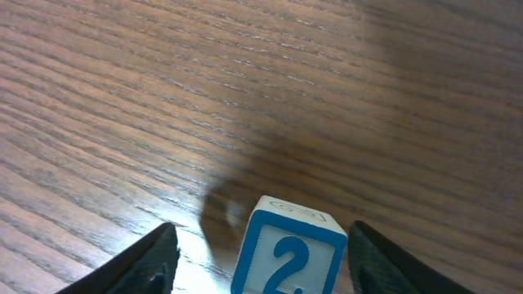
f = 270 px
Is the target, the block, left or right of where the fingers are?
right

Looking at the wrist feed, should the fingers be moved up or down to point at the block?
up

